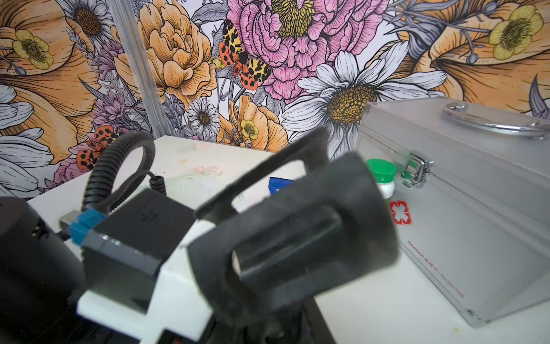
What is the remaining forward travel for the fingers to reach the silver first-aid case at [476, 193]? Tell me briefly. 10.0cm along the approach axis.
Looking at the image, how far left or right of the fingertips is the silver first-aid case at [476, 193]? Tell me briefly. Estimate: 19.9cm to the right.
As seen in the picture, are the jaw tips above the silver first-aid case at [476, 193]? No.
